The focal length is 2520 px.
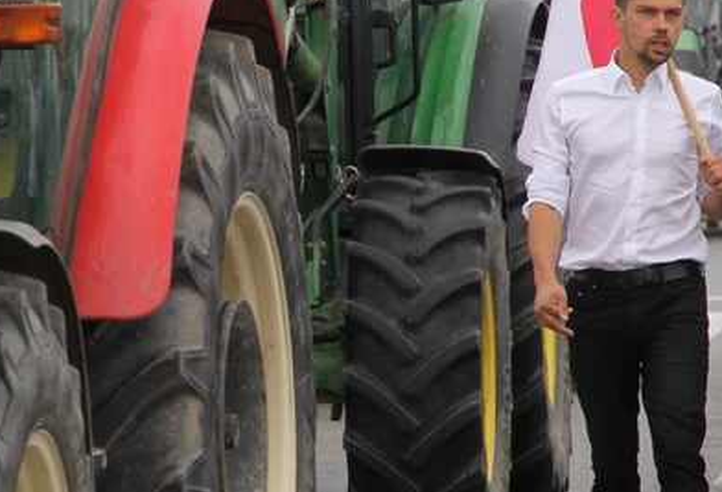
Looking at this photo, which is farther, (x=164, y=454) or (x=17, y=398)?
(x=164, y=454)

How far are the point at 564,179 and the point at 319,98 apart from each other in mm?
1324

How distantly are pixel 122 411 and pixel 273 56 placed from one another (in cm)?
145

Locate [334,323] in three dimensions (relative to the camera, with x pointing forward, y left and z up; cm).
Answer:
(838, 9, -26)

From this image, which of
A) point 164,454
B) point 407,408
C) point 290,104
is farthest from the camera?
point 407,408

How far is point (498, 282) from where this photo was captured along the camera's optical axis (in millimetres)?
8301

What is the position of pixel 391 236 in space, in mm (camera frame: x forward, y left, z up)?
(7828, -94, 29)

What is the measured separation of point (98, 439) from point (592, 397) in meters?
2.59

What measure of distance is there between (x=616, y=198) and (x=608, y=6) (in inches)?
78.8

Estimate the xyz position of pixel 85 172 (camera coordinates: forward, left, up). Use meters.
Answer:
(4.76, 0.52, 0.14)

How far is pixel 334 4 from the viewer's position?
8362 mm

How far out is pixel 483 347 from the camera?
7.95 m

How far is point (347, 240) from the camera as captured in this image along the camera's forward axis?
27.0 feet

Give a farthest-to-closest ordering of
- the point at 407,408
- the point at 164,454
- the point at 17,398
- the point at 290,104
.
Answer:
1. the point at 407,408
2. the point at 290,104
3. the point at 164,454
4. the point at 17,398

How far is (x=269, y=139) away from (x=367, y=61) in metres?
3.18

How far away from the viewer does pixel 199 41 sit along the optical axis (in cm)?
499

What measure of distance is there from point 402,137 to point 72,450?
200 inches

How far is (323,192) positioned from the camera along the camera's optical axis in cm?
859

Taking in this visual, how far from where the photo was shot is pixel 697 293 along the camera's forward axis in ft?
22.8

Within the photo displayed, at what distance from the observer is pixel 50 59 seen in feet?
15.1

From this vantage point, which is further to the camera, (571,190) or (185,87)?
(571,190)

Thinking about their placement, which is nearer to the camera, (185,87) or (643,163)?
(185,87)

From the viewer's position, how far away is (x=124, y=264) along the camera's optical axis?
4.62 metres
